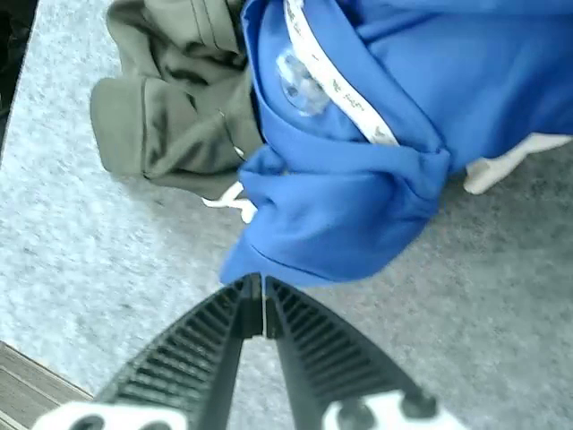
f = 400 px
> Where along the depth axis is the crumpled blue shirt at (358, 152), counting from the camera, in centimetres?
16.1 centimetres or so.
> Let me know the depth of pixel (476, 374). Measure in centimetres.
22.2 centimetres or so.
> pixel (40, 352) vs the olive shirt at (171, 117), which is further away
Pixel (40, 352) is deeper.
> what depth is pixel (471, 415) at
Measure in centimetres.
Close to 22.3 centimetres.
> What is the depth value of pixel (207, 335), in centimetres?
Around 9.9 centimetres.
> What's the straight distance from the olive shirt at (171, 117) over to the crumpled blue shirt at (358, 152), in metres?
Just about 0.123 metres.
